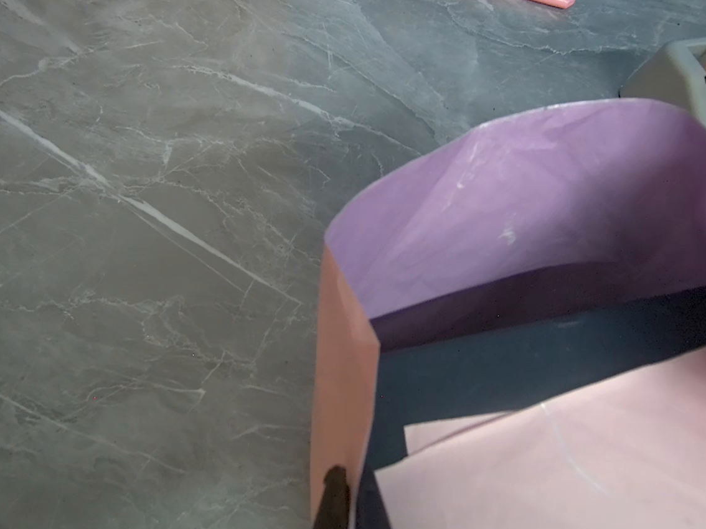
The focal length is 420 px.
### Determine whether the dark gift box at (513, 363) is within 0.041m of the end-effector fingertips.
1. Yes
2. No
2. No

